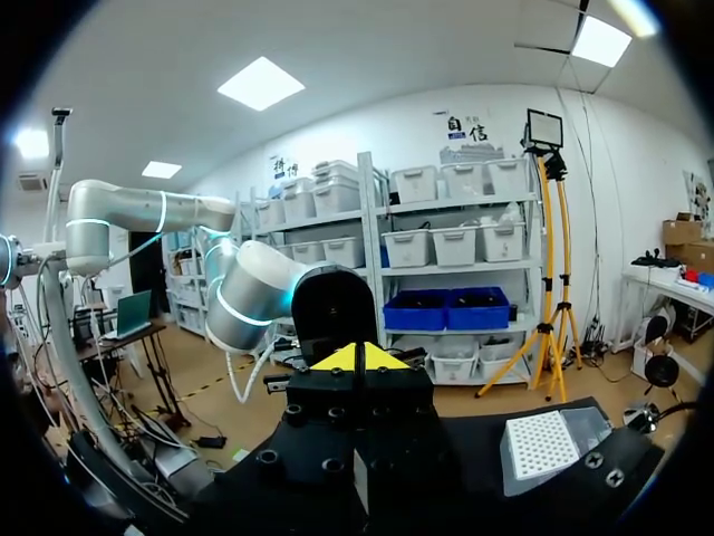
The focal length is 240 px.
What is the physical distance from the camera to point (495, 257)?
4.190ft

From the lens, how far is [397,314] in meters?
1.499

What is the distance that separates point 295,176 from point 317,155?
354 mm

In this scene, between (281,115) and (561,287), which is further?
(281,115)

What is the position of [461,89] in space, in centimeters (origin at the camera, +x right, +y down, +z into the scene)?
(96.8, -166.1, 169.7)

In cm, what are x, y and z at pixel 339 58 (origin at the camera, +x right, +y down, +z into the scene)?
(-17.7, -161.4, 136.3)

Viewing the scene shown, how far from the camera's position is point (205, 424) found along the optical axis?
108.3 centimetres

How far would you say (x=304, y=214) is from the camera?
184.4 centimetres

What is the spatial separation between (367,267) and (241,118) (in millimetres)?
2129

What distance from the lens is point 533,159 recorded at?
106.9 cm

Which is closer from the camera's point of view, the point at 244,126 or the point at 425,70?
the point at 425,70

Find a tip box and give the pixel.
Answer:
(543, 446)

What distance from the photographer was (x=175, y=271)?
294.4cm

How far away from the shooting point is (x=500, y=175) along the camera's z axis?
125.0 centimetres

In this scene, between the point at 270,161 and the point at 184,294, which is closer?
the point at 270,161

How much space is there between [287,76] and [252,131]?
1.109 m

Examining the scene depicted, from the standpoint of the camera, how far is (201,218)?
1.675ft

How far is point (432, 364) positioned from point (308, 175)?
216.7 cm
